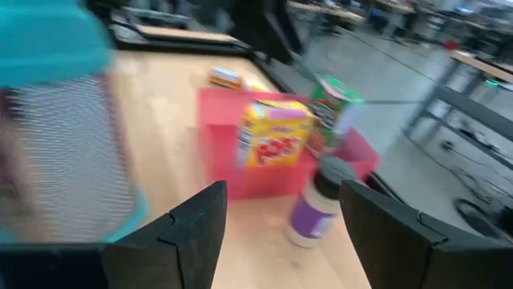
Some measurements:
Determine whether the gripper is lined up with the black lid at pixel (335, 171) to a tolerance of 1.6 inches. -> No
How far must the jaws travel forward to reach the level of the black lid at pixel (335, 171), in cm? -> 14.2 centimetres along the approach axis.
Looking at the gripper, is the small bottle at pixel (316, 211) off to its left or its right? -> For the small bottle at pixel (316, 211), it's right.
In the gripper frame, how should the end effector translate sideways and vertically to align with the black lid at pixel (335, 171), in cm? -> Go 6.8 centimetres right and 6.1 centimetres down.
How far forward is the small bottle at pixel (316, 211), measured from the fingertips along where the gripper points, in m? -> Estimated 0.138 metres.
